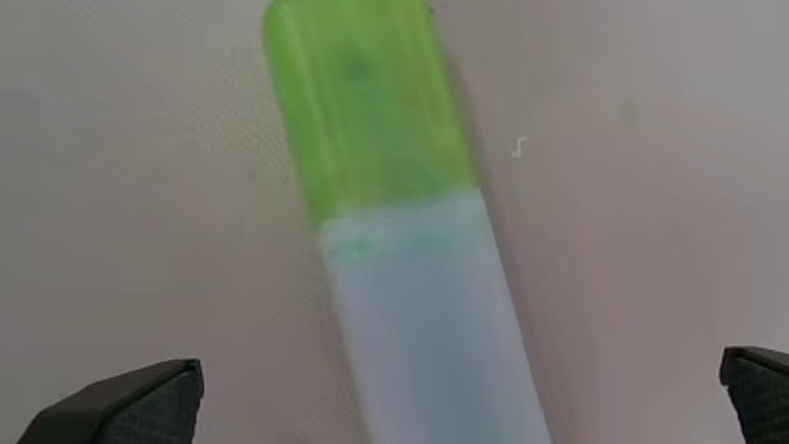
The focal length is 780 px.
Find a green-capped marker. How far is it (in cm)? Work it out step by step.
Position in the image: (373, 124)
Endpoints: (356, 380), (519, 336)
Apparent span = √((519 - 356)² + (380 - 336)²) = 169 px
Actual span ≈ 2.7 cm
Depth = focal length × actual span / apparent span = 780 × 2.7 / 169 = 12.5 cm
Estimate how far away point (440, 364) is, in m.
0.119
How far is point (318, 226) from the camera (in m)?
0.121
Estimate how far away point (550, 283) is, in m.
0.134
